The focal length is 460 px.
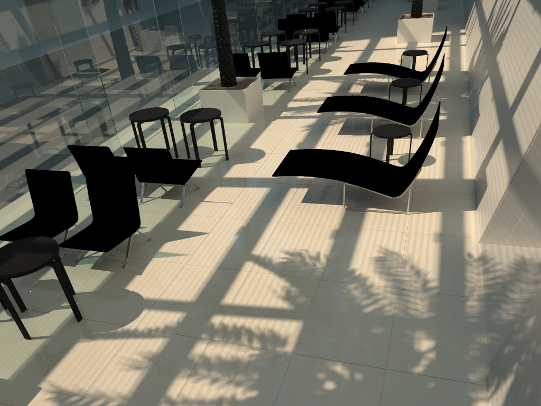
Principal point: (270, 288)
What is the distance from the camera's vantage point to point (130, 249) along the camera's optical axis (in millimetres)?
5846

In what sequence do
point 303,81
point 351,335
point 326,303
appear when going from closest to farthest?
point 351,335 < point 326,303 < point 303,81

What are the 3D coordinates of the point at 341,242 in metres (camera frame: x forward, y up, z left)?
(5.55, 0.55, -0.86)

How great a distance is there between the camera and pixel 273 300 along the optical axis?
4795mm

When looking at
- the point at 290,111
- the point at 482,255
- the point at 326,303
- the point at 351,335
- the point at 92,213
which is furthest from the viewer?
the point at 290,111

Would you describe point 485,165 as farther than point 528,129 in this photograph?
Yes

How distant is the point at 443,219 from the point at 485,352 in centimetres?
232

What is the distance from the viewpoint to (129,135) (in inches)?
334

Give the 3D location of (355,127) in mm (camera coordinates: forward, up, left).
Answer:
(8664, 3038, -1605)

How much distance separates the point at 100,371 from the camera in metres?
4.20

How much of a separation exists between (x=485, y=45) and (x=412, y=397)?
8.77m

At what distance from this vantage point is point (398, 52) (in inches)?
522

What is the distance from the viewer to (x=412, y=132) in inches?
323

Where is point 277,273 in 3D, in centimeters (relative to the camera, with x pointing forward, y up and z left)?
(517, 17, -8)

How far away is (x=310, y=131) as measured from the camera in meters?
8.70

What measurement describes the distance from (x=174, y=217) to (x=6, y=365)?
116 inches

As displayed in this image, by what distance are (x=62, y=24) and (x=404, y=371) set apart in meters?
6.57

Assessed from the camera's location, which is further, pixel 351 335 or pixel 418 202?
pixel 418 202

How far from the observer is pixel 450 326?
14.0 feet

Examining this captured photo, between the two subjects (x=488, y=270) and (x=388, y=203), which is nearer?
(x=488, y=270)

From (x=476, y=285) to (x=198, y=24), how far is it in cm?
904

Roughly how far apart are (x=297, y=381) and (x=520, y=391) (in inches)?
65.7

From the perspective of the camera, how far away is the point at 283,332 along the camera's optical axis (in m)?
4.40
